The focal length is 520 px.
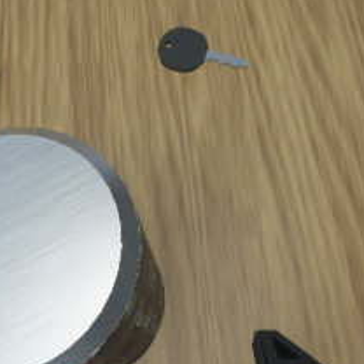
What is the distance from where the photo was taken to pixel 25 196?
126 millimetres

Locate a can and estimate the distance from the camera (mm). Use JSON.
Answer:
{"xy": [20, 266], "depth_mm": 121}

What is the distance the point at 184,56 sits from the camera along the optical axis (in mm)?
275

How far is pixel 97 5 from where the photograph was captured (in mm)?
291

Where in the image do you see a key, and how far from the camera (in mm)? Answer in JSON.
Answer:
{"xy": [191, 51], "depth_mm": 276}

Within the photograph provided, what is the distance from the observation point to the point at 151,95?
271 mm

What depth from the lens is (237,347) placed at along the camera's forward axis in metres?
0.231
